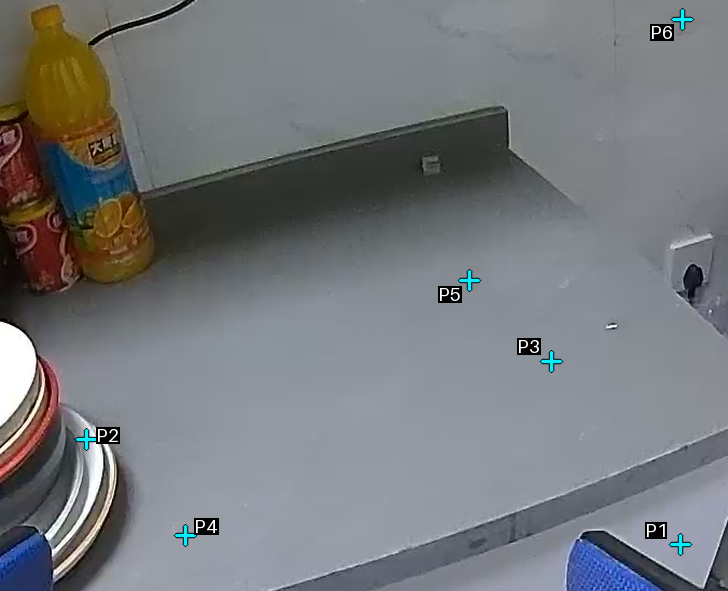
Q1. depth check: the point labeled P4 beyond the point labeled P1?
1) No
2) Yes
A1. 1

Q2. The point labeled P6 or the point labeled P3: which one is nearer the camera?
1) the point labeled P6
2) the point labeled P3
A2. 2

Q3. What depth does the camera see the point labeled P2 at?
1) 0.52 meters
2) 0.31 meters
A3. 1

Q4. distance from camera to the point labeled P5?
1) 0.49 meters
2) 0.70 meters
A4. 2

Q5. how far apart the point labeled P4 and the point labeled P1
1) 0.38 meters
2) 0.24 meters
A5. 1

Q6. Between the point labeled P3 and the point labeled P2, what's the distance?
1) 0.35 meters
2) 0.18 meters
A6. 1

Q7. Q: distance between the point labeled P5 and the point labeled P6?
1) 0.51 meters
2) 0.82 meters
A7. 1

